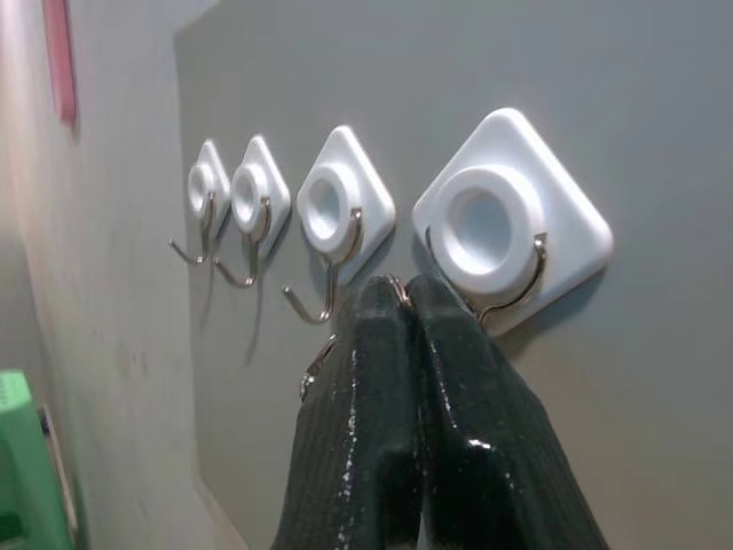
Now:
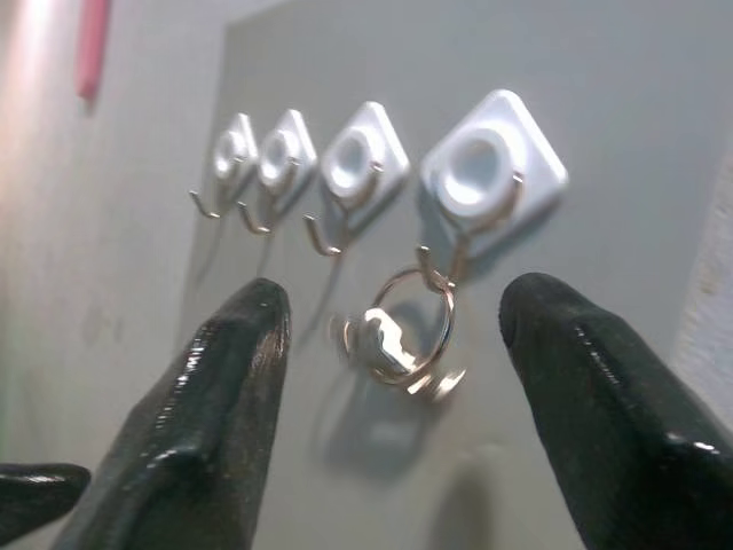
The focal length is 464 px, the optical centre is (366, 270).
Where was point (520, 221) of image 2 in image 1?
[551, 298]
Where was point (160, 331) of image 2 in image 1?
[178, 377]
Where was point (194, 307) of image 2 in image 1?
[201, 357]
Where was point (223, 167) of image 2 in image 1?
[199, 205]
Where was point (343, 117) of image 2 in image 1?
[311, 145]
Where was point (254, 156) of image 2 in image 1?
[227, 191]
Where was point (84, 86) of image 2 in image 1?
[64, 112]
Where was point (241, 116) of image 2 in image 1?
[207, 145]
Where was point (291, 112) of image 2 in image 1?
[256, 141]
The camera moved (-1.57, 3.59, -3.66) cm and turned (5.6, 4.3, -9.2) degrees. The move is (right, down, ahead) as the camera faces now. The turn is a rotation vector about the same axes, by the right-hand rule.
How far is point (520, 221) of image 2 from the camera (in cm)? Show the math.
Match in image 1: (551, 298)
Lens distortion: small
Without the rotation = (551, 298) rotated by (-5.6, -4.3, 9.2) degrees = (504, 369)
Parallax in y = 369 - 221 = 148 px
Pixels from centre = 369 - 270 = 99 px
Depth = (focal length * move down - pixels from centre * move ahead) / parallax = (464 * 3.59 - 99 * (-3.66)) / 148 = (1665.76 - (-362.34)) / 148 = 2028.1 / 148 = 13.7 cm
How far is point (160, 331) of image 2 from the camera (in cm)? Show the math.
Match in image 1: (178, 377)
Lens distortion: small
Without the rotation = (178, 377) rotated by (-5.6, -4.3, 9.2) degrees = (111, 394)
Parallax in y = 394 - 331 = 63 px
Pixels from centre = 394 - 270 = 124 px
Depth = (focal length * move down - pixels from centre * move ahead) / parallax = (464 * 3.59 - 124 * (-3.66)) / 63 = (1665.76 - (-453.84)) / 63 = 2119.6 / 63 = 33.6 cm
